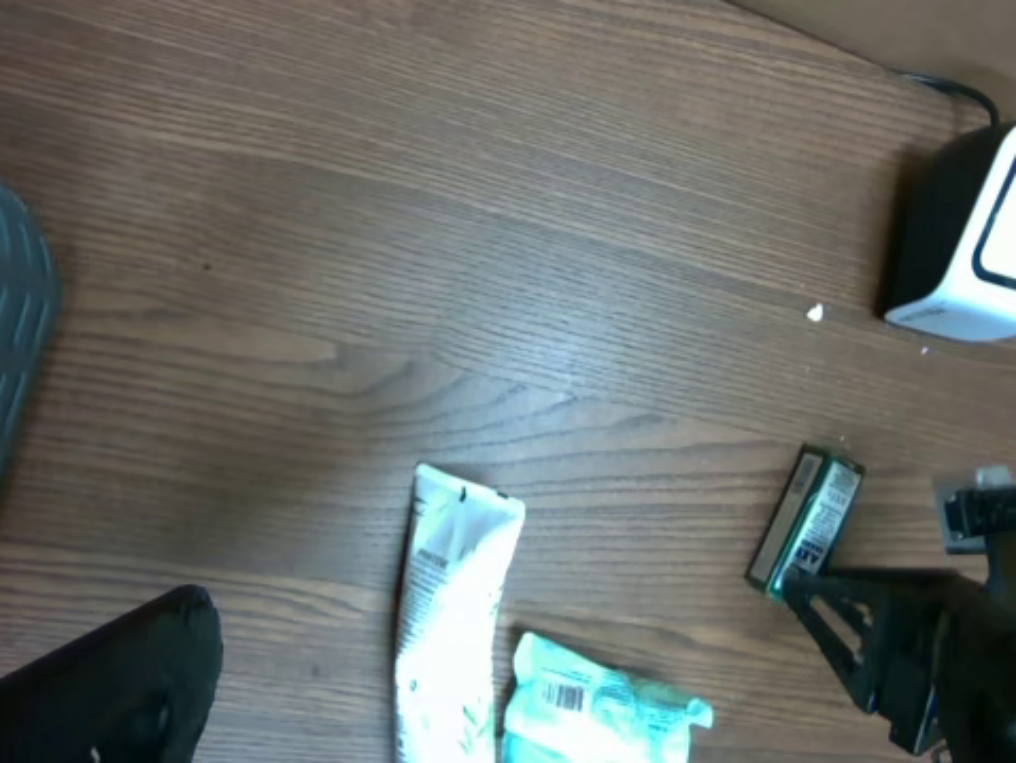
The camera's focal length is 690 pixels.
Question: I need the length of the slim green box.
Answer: 3.7 inches

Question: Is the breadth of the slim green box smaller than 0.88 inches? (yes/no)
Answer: no

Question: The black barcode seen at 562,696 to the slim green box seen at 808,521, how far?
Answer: 6.9 inches

